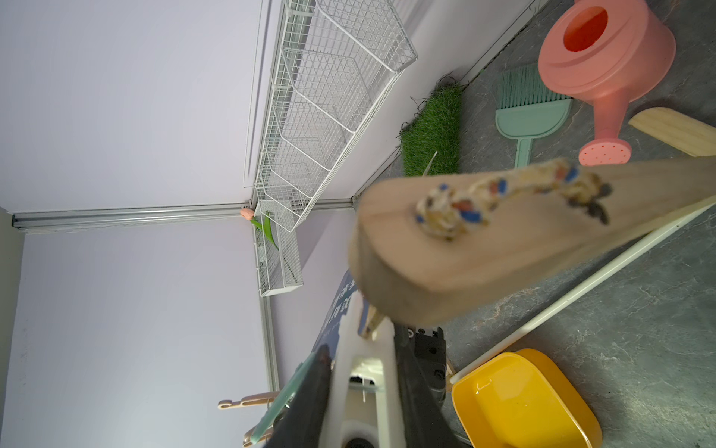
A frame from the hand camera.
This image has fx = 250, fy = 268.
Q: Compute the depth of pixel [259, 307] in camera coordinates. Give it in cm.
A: In camera coordinates, pixel [259, 307] has a depth of 83.0 cm.
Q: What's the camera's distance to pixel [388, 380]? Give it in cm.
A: The range from the camera to pixel [388, 380] is 7.6 cm.
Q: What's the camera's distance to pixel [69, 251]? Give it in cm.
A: The camera is separated from pixel [69, 251] by 68.5 cm.
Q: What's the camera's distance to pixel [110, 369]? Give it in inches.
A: The camera sees pixel [110, 369] at a depth of 25.4 in.
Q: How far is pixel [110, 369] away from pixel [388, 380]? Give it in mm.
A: The direct distance between pixel [110, 369] and pixel [388, 380] works out to 922 mm.
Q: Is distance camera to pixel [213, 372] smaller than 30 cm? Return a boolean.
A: false
